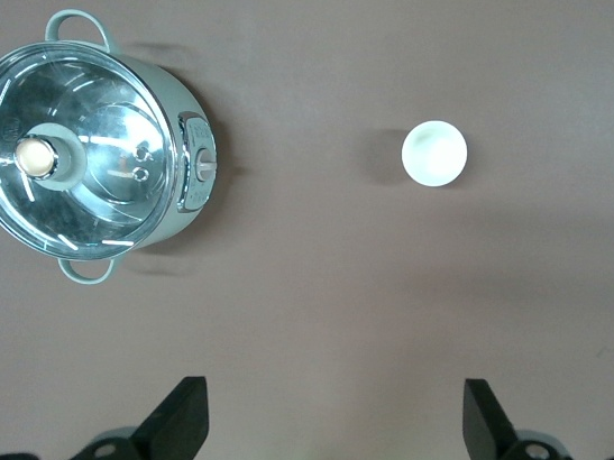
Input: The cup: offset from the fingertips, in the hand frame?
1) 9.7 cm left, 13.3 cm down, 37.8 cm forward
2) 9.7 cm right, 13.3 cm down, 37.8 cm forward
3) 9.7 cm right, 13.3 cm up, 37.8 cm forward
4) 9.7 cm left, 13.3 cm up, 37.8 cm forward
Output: 3) 9.7 cm right, 13.3 cm up, 37.8 cm forward
